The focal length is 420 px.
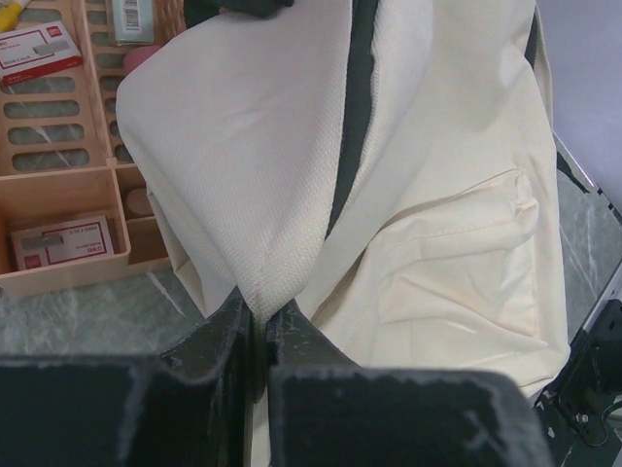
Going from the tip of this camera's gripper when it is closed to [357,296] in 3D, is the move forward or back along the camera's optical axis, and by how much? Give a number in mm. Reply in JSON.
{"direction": "forward", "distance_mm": 84}

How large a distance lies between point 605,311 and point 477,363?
0.399 metres

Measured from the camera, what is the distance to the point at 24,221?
305 mm

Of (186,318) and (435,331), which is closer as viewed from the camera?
(435,331)

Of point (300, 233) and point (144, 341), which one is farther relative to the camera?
point (144, 341)

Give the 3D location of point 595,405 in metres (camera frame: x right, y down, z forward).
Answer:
(0.338, 0.205, 0.517)

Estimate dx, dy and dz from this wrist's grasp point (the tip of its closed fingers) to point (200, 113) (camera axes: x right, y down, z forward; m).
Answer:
(-0.028, -0.066, 0.014)

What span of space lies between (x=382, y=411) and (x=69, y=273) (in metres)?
0.301

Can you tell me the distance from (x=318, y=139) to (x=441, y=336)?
0.700 feet

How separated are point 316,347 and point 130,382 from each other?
0.056 metres

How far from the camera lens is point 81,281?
0.310 m

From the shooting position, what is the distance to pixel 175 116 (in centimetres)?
16.4

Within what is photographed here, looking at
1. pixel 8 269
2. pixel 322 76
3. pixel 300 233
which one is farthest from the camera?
pixel 8 269

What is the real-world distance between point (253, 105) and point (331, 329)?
119 millimetres

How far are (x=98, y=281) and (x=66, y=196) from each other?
0.074 meters

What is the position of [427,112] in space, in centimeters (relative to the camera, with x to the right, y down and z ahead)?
(7.2, -7.6, 26.7)

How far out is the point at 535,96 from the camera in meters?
0.286

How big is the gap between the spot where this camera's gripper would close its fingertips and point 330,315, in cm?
8.5

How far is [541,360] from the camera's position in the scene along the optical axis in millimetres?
307

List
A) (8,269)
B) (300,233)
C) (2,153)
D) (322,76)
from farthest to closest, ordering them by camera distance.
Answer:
(2,153) → (8,269) → (322,76) → (300,233)

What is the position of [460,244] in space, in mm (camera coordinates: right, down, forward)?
(99, 7, 285)

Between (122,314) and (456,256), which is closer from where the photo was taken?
(456,256)

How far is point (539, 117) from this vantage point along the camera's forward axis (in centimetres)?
29.2

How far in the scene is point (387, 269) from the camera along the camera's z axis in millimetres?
284

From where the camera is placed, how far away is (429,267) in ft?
0.963

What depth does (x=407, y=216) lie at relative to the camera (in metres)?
0.277

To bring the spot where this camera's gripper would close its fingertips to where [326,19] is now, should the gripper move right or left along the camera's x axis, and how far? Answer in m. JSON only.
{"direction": "right", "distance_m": 0.022}
